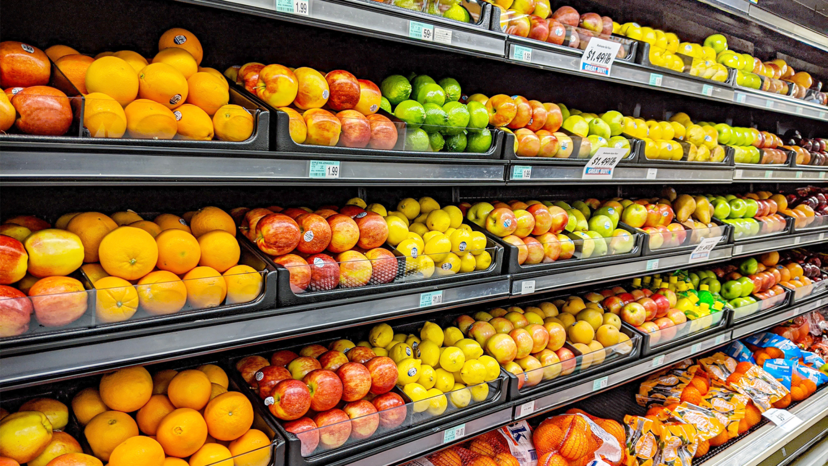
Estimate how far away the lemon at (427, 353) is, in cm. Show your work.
Edge pixels: (428, 339), (429, 365)
Actual size ≈ 8.8 cm
Size in pixels = √((429 - 428)² + (365 - 339)²) = 26 px
Focal length ≈ 500 px
Depth = focal length · actual size / size in pixels = 500 · 8.8 / 26 = 169.2 cm
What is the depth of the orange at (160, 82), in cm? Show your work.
Edge pixels: (139, 85), (188, 85)
Actual size ≈ 11.0 cm
Size in pixels = 188 - 139 = 49 px
Depth = focal length · actual size / size in pixels = 500 · 11.0 / 49 = 112.2 cm
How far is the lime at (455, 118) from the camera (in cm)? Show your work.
Edge pixels: (455, 101), (455, 135)
Actual size ≈ 11.1 cm
Size in pixels = 135 - 101 = 34 px
Depth = focal length · actual size / size in pixels = 500 · 11.1 / 34 = 163.2 cm
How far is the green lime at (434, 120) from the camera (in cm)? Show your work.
Edge pixels: (431, 102), (431, 133)
Actual size ≈ 9.9 cm
Size in pixels = 133 - 102 = 31 px
Depth = focal length · actual size / size in pixels = 500 · 9.9 / 31 = 159.7 cm
